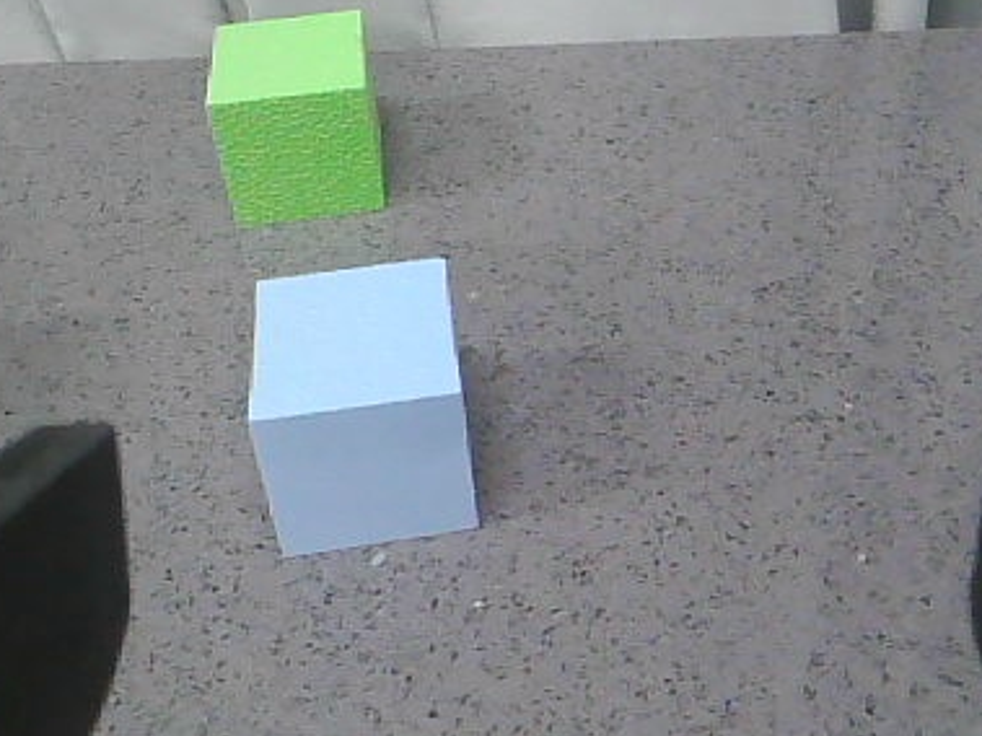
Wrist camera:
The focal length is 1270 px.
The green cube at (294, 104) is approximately 6.2 cm in width.
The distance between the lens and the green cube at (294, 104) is 48.5 cm.
